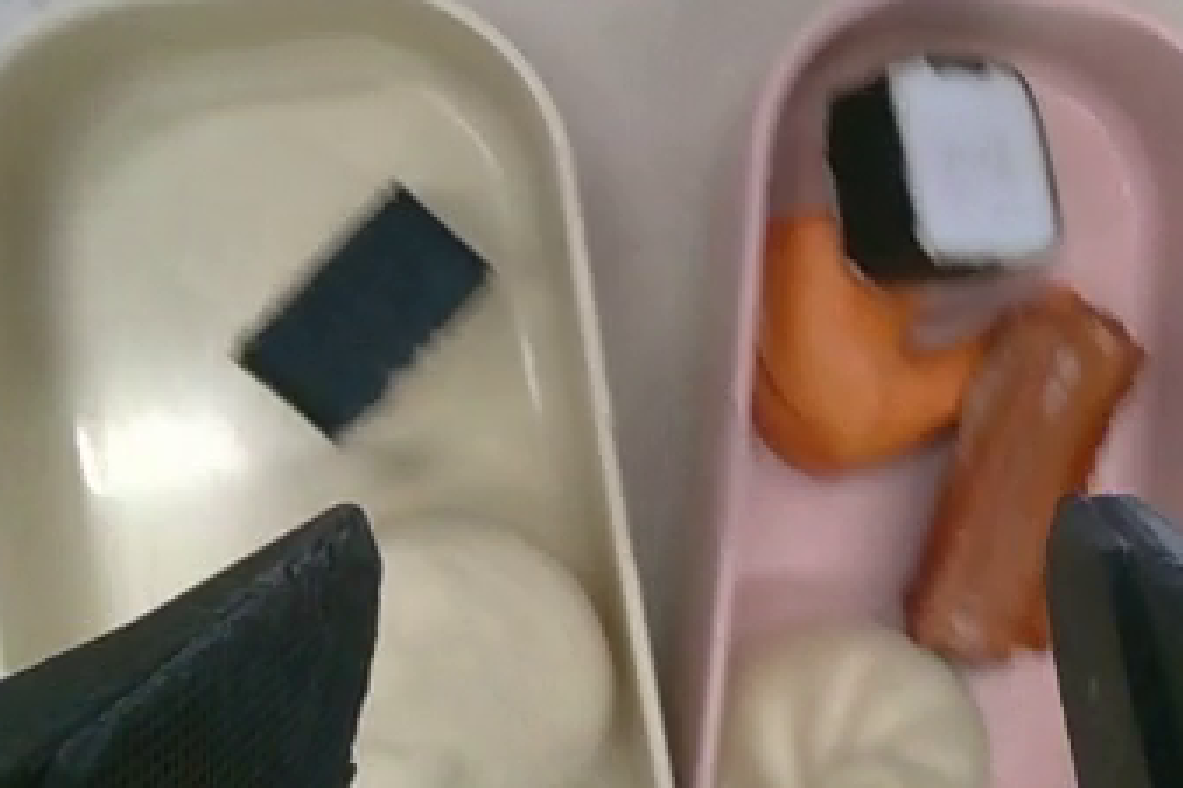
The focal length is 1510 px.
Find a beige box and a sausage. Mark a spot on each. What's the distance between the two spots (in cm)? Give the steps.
Beige box: at (152, 225), depth: about 27.8 cm
Sausage: at (1020, 474), depth: about 29.4 cm
Gap across the image: about 17.0 cm
Depth gap = 29.4 - 27.8 = 1.6 cm
Distance = sqrt(gap across the image^2 + depth gap^2) = sqrt(17.0^2 + 1.6^2) = 17.1 cm
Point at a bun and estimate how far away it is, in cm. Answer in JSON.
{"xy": [848, 779], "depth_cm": 26.6}
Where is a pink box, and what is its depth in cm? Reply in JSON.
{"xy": [1149, 169], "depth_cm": 31.9}
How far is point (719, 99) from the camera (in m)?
0.31
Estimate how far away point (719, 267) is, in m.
0.30
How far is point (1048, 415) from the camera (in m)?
0.30
